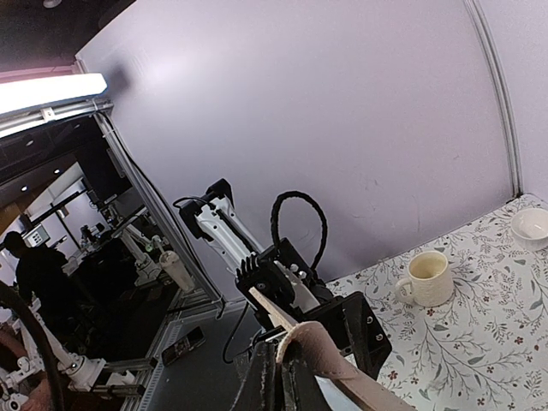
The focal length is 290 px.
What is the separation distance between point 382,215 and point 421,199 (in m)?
0.123

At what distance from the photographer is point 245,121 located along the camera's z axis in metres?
0.703

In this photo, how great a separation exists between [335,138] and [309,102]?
4.32 inches

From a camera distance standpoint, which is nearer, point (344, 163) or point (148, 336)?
point (344, 163)

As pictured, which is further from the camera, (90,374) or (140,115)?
(90,374)

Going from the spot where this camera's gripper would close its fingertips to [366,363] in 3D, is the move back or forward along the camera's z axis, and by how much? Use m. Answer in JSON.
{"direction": "forward", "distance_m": 0.089}

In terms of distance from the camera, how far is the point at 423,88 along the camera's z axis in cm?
63.0

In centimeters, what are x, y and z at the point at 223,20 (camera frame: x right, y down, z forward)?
(-12.3, -44.4, 60.2)

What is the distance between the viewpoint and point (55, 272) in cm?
248.9

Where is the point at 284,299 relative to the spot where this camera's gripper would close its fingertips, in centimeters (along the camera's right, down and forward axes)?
(0.8, 3.5, 16.4)

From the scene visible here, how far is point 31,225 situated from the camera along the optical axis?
104.97 inches

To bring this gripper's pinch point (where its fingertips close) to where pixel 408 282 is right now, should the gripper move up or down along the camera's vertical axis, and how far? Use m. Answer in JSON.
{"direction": "down", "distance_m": 0.112}

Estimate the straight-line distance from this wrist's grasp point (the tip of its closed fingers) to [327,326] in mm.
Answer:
170

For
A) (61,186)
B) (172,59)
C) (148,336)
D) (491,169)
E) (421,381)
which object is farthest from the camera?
(61,186)

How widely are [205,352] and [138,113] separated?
0.697 metres

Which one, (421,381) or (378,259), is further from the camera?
(378,259)

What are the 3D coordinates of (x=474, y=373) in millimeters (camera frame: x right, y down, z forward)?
(344, 292, 361)

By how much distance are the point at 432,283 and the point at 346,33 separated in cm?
58.8

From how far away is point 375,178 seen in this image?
73.5cm

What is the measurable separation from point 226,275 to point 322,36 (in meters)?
0.733

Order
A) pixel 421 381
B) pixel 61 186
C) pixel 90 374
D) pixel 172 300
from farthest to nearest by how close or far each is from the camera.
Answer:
pixel 61 186 > pixel 172 300 > pixel 90 374 > pixel 421 381

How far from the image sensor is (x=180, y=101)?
691 mm

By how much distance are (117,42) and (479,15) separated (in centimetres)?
95.9

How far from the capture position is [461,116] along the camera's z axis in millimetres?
644

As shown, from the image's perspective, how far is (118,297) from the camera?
333.6 cm

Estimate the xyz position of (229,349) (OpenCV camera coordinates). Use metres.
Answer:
(-0.125, 0.396, 0.721)

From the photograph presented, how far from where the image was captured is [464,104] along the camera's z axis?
63.1cm
